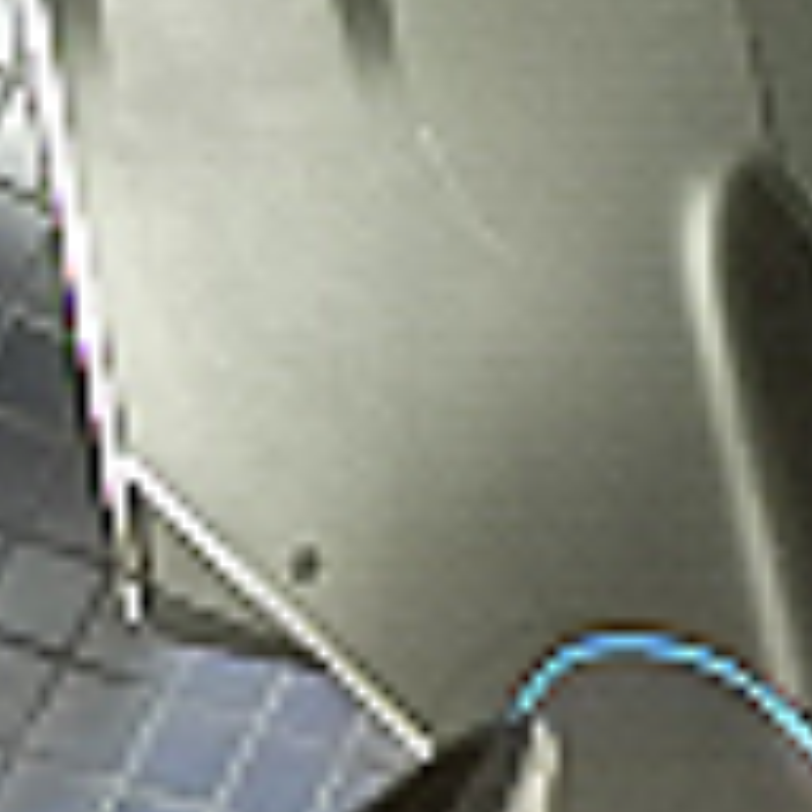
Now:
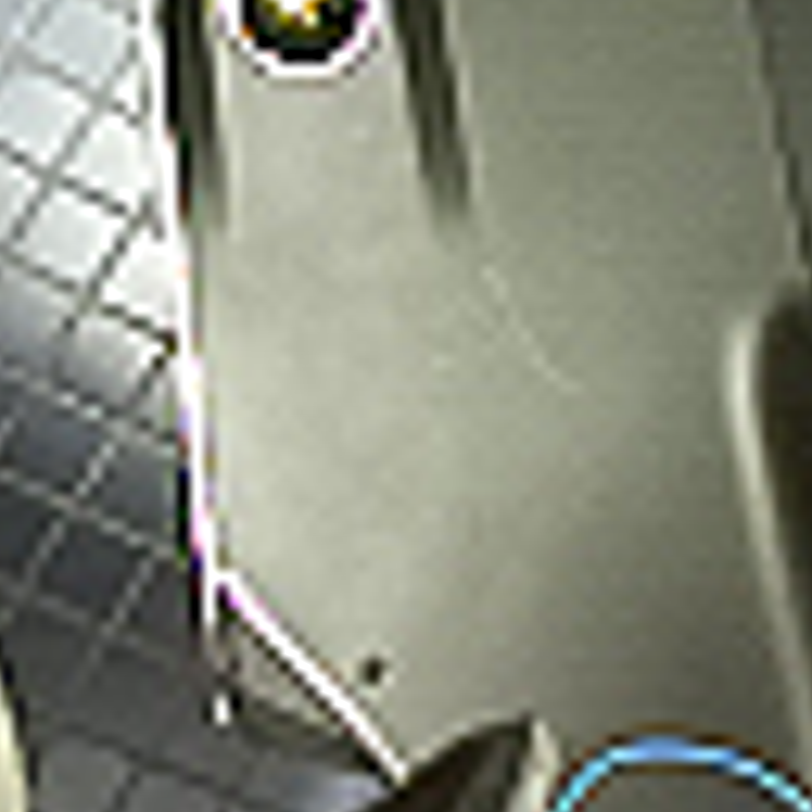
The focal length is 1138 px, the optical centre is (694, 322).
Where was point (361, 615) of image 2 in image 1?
[289, 508]
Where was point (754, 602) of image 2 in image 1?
[714, 486]
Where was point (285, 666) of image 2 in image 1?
[208, 564]
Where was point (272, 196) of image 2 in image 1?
[161, 37]
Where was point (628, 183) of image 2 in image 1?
[572, 30]
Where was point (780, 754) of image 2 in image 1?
[747, 653]
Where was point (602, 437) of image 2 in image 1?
[550, 313]
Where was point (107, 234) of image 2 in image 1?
out of view
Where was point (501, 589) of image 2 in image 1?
[443, 480]
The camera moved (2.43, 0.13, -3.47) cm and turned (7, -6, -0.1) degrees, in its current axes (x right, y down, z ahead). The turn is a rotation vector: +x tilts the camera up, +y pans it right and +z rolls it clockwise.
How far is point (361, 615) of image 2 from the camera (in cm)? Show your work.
Match in image 1: (289, 508)
Lens distortion: small
With the camera's turn undone = (289, 508) rotated by (-7, 6, 0.1) degrees = (409, 646)
Parallax in x = 409 - 361 = 48 px
Pixels from centre = 409 - 694 = -285 px
Depth = (focal length · move right - pixels from centre · move ahead) / parallax = (1138 · 2.43 - (-285) · (-3.47)) / 48 = (2765.34 - 988.95) / 48 = 1776.39 / 48 = 37.0 cm
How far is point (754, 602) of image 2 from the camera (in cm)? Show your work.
Match in image 1: (714, 486)
Lens distortion: small
With the camera's turn undone = (714, 486) rotated by (-7, 6, 0.1) degrees = (836, 633)
Parallax in x = 836 - 754 = 82 px
Pixels from centre = 836 - 694 = 142 px
Depth = (focal length · move right - pixels from centre · move ahead) / parallax = (1138 · 2.43 - 142 · (-3.47)) / 82 = (2765.34 - (-492.74)) / 82 = 3258.08 / 82 = 39.7 cm
